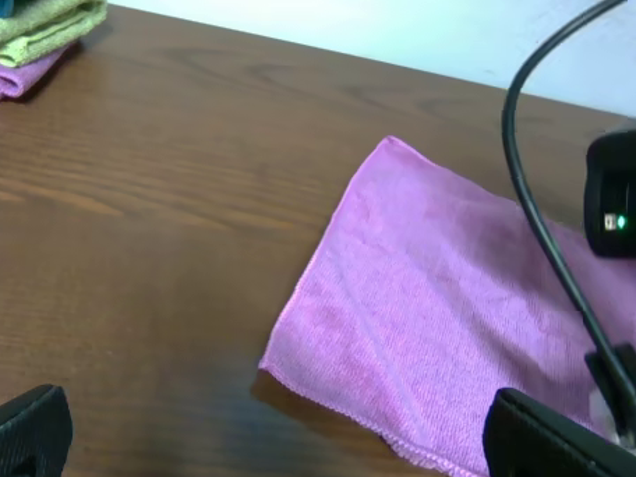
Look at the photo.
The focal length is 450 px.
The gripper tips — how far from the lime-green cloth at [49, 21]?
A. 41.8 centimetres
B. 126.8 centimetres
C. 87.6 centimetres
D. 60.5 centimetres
A.
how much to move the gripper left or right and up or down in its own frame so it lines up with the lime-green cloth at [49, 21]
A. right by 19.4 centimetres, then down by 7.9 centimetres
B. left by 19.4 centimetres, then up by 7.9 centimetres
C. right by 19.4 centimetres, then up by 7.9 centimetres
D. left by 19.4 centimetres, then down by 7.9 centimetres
B.
